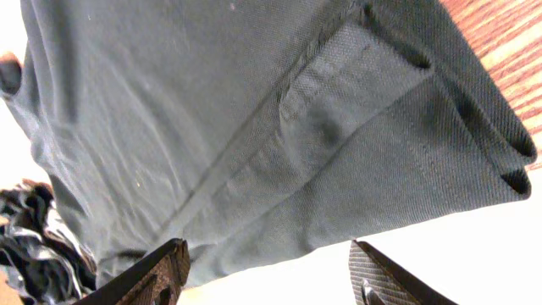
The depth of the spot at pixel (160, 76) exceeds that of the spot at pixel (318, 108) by 57 mm.
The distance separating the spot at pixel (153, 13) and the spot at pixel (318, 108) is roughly 118 mm.
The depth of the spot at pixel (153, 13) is 166 mm.
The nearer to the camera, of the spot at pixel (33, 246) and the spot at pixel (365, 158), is the spot at pixel (365, 158).
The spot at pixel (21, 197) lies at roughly 568 mm from the camera.
